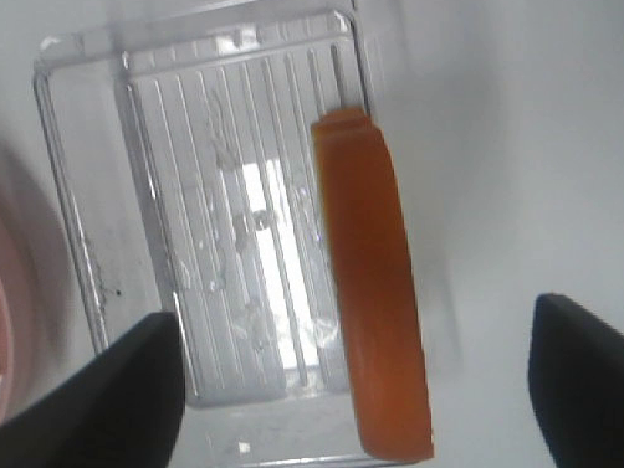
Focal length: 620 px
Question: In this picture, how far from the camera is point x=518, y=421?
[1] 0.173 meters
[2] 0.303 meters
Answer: 2

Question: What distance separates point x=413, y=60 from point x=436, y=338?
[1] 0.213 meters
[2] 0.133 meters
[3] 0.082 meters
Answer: 2

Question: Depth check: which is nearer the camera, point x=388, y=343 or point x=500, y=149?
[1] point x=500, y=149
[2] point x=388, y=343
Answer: 2

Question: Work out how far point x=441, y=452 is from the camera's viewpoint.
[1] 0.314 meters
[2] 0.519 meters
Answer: 1

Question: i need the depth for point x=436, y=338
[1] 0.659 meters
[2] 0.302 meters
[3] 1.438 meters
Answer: 2

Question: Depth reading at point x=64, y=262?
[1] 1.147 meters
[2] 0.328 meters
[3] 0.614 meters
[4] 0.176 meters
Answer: 2

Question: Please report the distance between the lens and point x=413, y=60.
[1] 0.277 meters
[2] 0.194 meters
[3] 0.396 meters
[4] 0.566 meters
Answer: 1

